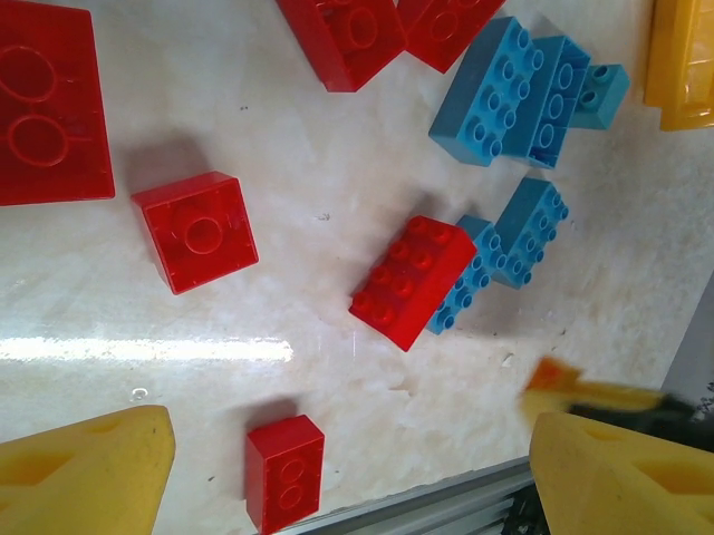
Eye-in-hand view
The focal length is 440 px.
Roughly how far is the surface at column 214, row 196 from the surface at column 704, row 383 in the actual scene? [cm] 79.6 cm
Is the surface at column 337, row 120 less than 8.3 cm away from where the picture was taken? no
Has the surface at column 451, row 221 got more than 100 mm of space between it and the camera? yes
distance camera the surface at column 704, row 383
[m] 0.654 m
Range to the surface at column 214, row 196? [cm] 14.4 cm
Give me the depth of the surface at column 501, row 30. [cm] 20.6 cm
